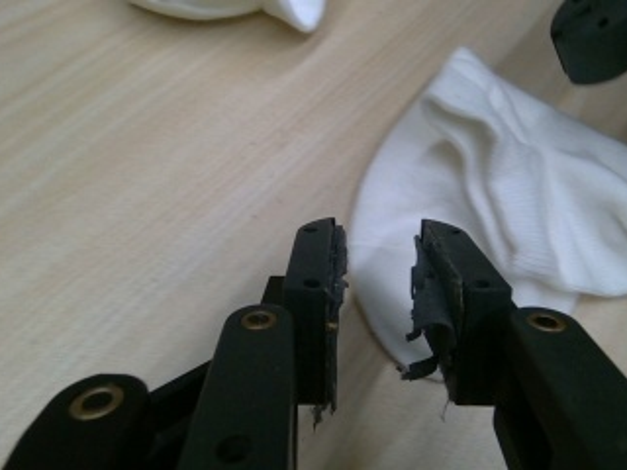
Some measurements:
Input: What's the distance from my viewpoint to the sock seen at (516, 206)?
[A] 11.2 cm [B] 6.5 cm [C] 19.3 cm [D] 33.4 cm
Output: A
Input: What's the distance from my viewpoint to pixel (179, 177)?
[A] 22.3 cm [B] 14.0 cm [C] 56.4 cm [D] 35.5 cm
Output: B
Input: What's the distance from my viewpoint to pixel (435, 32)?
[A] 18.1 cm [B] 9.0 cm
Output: A
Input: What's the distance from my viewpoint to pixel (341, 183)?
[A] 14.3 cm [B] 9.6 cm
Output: A
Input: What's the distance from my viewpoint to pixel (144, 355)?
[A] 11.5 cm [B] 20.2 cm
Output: A
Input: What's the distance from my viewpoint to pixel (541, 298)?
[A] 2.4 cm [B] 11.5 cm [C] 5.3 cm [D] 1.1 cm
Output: B
